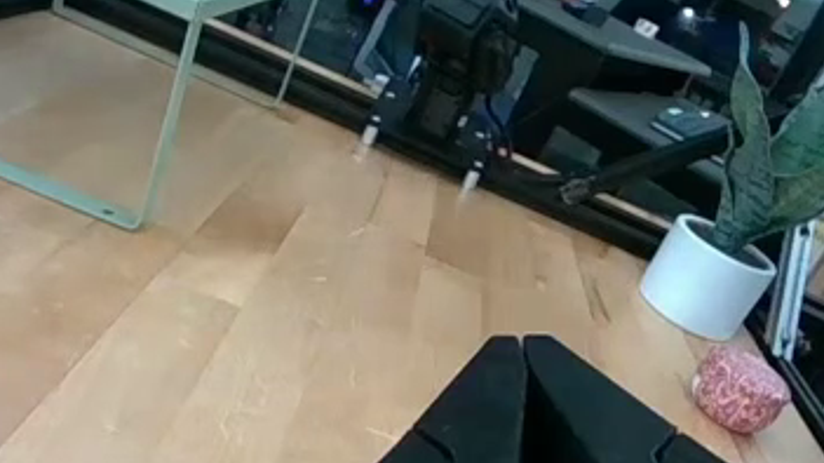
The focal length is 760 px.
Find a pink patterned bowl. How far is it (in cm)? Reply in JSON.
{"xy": [738, 391], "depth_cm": 51.8}
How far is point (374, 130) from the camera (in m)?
0.725
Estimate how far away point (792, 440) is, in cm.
55.2
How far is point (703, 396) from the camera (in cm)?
53.1
